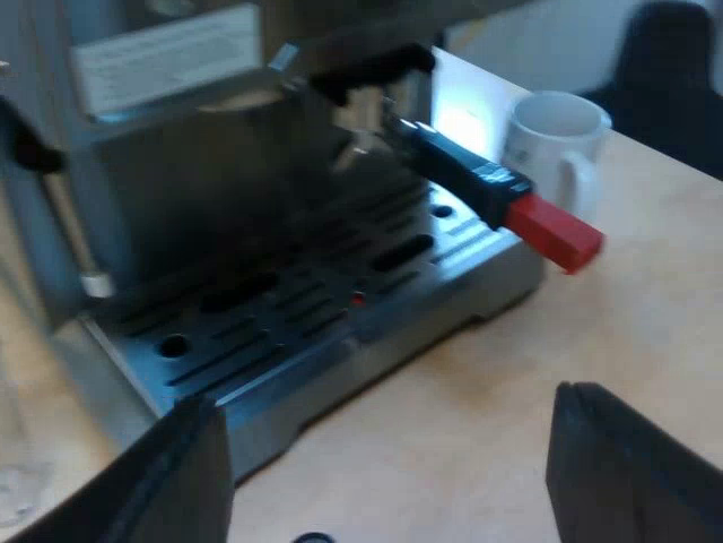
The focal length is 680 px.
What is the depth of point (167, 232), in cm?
43.0
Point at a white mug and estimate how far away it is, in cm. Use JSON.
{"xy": [555, 141], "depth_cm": 52.9}
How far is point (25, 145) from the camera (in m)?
0.338
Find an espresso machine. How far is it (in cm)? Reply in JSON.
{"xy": [226, 226], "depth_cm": 45.9}
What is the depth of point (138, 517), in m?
0.080
